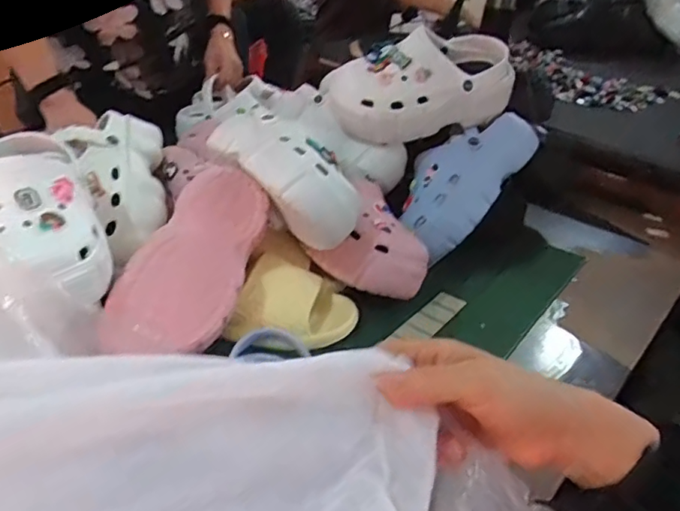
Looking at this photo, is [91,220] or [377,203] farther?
[377,203]

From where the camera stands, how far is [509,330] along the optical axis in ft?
2.875

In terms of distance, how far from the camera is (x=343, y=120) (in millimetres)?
764

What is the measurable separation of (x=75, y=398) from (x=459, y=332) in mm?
744

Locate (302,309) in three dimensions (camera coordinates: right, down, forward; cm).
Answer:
(-4.4, 6.4, 65.7)

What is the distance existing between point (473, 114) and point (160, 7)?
2.138 ft

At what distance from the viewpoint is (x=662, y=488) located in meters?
0.289

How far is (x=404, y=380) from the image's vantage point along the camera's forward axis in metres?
0.288

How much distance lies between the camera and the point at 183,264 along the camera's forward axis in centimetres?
57.6

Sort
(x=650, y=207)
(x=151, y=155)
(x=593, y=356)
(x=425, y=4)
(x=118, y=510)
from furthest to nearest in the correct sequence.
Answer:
(x=425, y=4), (x=650, y=207), (x=151, y=155), (x=593, y=356), (x=118, y=510)

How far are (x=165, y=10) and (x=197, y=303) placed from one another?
2.430ft

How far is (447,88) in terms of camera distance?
2.471 ft

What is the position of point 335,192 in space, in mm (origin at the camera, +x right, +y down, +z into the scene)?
(-5, -70, 623)

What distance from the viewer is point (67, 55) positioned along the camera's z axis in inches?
40.54

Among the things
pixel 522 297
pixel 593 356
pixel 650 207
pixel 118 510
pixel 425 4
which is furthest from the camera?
pixel 425 4

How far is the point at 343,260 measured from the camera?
69.9 centimetres

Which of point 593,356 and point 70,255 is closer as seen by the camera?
point 70,255

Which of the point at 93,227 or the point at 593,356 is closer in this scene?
the point at 93,227

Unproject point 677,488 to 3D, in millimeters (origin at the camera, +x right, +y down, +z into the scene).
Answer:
(173, 120, 288)

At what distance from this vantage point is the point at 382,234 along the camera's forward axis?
705 mm

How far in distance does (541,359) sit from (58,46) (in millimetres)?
982

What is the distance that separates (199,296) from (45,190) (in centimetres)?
17.6

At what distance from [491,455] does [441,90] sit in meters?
0.555
